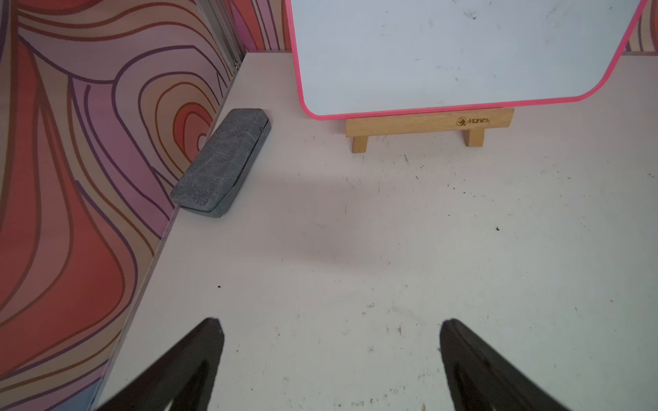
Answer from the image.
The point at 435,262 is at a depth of 10 in.
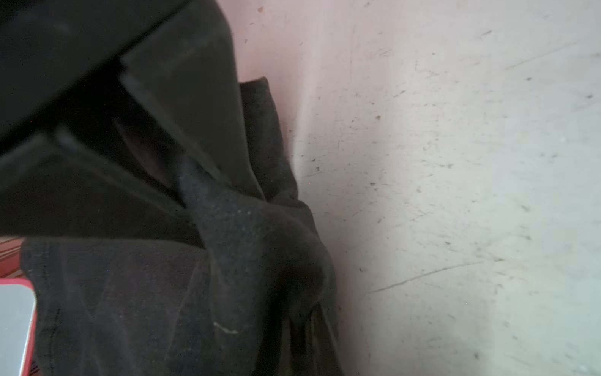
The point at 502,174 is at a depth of 4 in.
